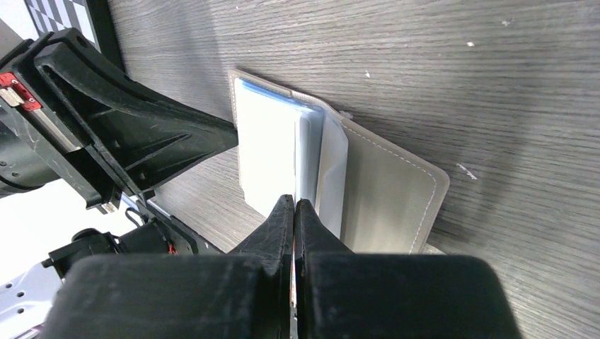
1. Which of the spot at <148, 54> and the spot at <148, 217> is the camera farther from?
I'd go with the spot at <148, 217>.
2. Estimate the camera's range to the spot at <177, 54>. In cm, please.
Estimated at 25.9 centimetres.
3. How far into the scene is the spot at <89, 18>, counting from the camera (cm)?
I'd estimate 31.1 centimetres.
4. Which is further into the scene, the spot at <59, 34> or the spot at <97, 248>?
The spot at <97, 248> is more distant.
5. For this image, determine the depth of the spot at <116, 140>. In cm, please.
Approximately 19.5 centimetres.
